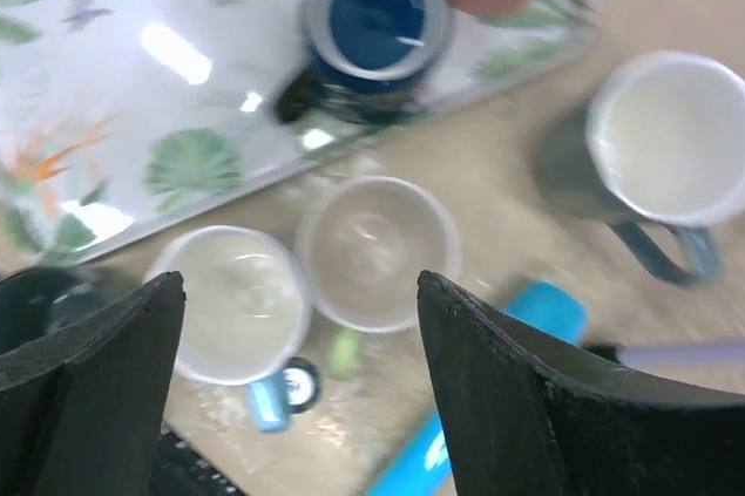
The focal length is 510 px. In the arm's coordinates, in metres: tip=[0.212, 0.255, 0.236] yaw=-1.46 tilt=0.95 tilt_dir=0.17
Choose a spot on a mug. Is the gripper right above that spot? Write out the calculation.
Mug: pixel (377, 12)
Spot straight below the gripper: (314, 301)
Offset right in the image ~ 0.034 m
Offset up in the image ~ 0.156 m
Image right, in the arm's axes = (cos(yaw), sin(yaw)) = (cos(-1.46), sin(-1.46)) = (0.111, -0.994)
Image up, in the arm's axes = (-sin(yaw), cos(yaw)) = (0.994, 0.111)
Move = offset right * image right + offset up * image up = 0.034 * (0.111, -0.994) + 0.156 * (0.994, 0.111) = (0.159, -0.016) m
Target = tip + move = (0.212, 0.255) + (0.159, -0.016) = (0.371, 0.239) m
Distance to move = sqrt(0.159**2 + (-0.016)**2) = 0.160 m
Lined up (within 0.02 m)? 0.160 >= 0.02, so no
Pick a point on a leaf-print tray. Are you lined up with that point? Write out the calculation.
Leaf-print tray: pixel (117, 35)
Spot straight below the gripper: (314, 301)
Offset right in the image ~ -0.149 m
Offset up in the image ~ 0.191 m
Image right, in the arm's axes = (cos(yaw), sin(yaw)) = (cos(-1.46), sin(-1.46)) = (0.111, -0.994)
Image up, in the arm's axes = (-sin(yaw), cos(yaw)) = (0.994, 0.111)
Move = offset right * image right + offset up * image up = -0.149 * (0.111, -0.994) + 0.191 * (0.994, 0.111) = (0.173, 0.169) m
Target = tip + move = (0.212, 0.255) + (0.173, 0.169) = (0.385, 0.424) m
Distance to move = sqrt(0.173**2 + 0.169**2) = 0.242 m
Lined up (within 0.02 m)? 0.242 >= 0.02, so no
